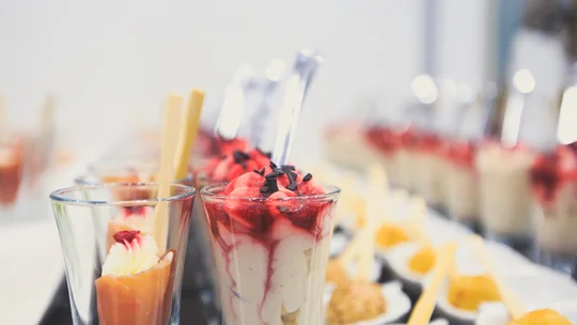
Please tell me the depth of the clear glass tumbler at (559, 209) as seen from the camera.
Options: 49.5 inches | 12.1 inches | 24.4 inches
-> 24.4 inches
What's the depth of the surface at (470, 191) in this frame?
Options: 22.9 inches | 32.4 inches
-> 32.4 inches
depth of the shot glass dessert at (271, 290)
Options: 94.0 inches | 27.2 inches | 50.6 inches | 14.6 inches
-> 14.6 inches
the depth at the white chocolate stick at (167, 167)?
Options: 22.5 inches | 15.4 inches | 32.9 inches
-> 15.4 inches
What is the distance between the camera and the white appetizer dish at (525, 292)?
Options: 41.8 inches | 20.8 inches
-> 20.8 inches
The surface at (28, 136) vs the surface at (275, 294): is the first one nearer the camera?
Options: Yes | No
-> No
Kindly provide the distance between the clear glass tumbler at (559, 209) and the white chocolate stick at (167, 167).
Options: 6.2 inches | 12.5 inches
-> 12.5 inches
